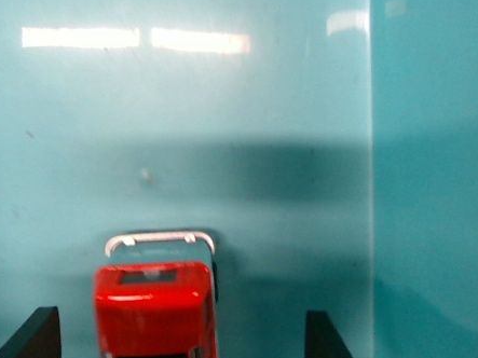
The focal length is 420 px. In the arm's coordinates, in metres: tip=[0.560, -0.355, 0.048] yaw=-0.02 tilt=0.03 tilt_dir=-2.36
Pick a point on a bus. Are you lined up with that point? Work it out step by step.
Bus: at (154, 340)
Going straight down, the gripper lands at: (186, 320)
Offset right in the picture ≈ -0.011 m
Offset up in the picture ≈ -0.001 m
Picture right, in the arm's axes = (cos(yaw), sin(yaw)) = (cos(-0.02), sin(-0.02)) = (1.000, -0.020)
Picture up, in the arm's axes = (-sin(yaw), cos(yaw)) = (0.020, 1.000)
Move = offset right × picture right + offset up × picture up = -0.011 × (1.000, -0.020) + (-0.001) × (0.020, 1.000) = (-0.011, -0.001) m
Target = tip + move = (0.560, -0.355) + (-0.011, -0.001) = (0.549, -0.356) m
Distance to move = √((-0.011)² + (-0.001)²) = 0.011 m
Lined up (within 0.02 m)? 0.011 < 0.02, so yes
